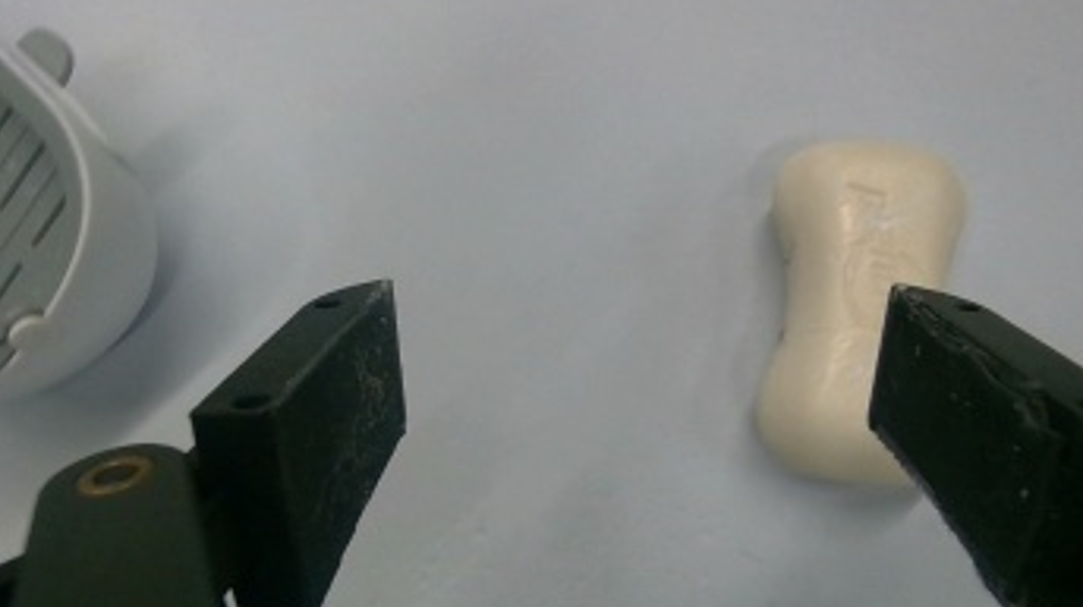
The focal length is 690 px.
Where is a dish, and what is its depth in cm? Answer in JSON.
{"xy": [4, 250], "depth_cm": 18.7}
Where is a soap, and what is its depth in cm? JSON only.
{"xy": [854, 281], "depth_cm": 17.2}
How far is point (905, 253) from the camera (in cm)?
17.2
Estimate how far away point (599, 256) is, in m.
0.210
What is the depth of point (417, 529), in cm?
19.3
